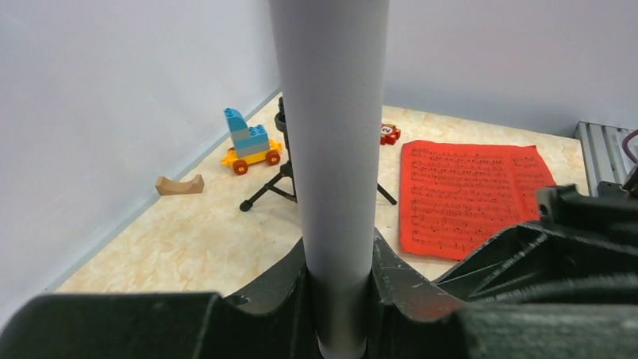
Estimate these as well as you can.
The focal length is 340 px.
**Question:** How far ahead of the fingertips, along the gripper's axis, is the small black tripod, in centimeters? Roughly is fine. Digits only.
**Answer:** 29

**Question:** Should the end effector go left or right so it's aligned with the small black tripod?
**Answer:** left

